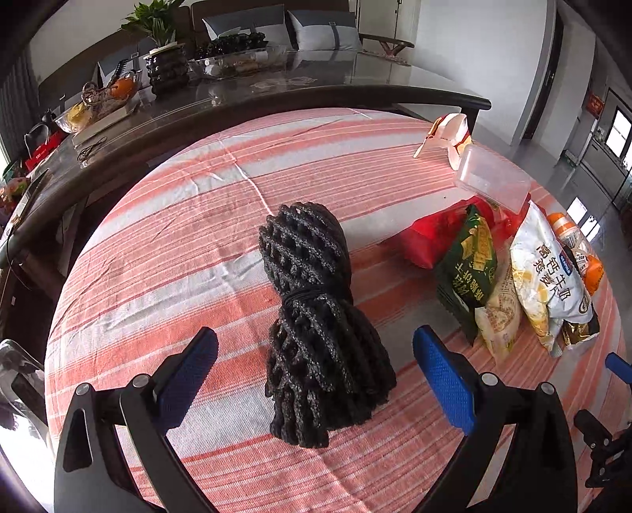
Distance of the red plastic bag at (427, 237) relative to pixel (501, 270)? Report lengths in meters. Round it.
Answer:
Approximately 0.07 m.
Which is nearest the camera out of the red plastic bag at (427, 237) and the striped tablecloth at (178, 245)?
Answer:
The red plastic bag.
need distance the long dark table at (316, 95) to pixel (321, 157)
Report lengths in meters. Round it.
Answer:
Approximately 0.18 m.
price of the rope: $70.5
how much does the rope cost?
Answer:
$70.5
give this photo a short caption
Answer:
bundled rope and snacks on a table
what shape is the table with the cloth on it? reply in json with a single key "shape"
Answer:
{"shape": "round"}
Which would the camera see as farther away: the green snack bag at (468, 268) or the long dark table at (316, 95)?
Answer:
The long dark table.
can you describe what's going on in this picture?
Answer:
a gripper is reaching over a cloth-covered table with a tied bundle of dark rope in the middle and a bunch of snack packets off to the right. behind it there's a long dark table with a potted plant and bowls on it, and a sofa with cushions further back.
